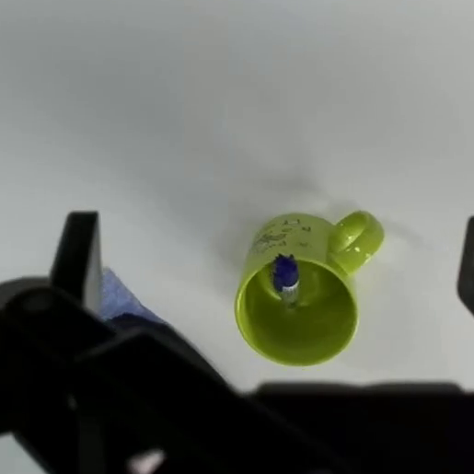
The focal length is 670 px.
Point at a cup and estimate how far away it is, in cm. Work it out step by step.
Location: (299, 331)
Opposite edges: (280, 363), (323, 219)
Size in pixels = sqrt((323 - 280)**2 + (363 - 219)**2) = 150 px
True size ~ 11.8 cm
Distance from the camera = focal length * true size / size in pixels = 670 * 11.8 / 150 = 52.7 cm
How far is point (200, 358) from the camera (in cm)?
60.3
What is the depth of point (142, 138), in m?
0.575
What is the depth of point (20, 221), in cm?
62.3
